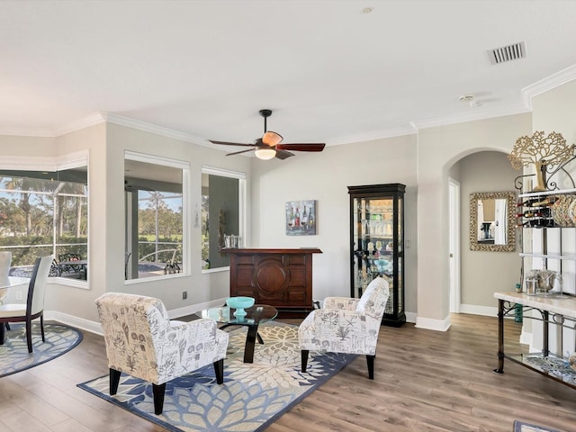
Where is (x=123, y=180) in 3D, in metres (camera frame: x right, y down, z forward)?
(-2.23, -0.48, 4.90)

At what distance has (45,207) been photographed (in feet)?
18.4

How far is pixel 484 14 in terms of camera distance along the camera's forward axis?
8.13ft

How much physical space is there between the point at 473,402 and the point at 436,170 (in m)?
3.03

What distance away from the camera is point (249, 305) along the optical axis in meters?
3.95

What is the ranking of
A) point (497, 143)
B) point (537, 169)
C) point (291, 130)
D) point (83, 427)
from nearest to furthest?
point (83, 427) → point (537, 169) → point (497, 143) → point (291, 130)

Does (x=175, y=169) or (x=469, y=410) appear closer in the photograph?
(x=469, y=410)

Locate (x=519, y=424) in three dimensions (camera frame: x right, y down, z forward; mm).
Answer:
(1641, 1476, 2561)

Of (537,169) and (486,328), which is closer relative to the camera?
(537,169)

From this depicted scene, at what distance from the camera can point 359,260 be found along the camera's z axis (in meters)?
5.52

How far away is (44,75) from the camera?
346 cm

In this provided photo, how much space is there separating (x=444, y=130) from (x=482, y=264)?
2.31 metres

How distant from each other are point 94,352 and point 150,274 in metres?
1.46

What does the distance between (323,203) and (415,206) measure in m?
1.55

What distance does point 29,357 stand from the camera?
385 centimetres

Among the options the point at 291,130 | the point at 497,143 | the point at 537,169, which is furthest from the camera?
the point at 291,130

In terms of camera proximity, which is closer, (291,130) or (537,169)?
(537,169)

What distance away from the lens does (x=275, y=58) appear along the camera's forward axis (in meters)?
3.09

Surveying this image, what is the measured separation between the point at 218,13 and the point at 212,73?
1.00 meters

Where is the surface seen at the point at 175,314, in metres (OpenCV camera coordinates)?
(-1.71, 1.50, 5.52)

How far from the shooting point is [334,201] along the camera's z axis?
6105mm

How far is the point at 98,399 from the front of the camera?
116 inches

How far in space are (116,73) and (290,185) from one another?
365 centimetres
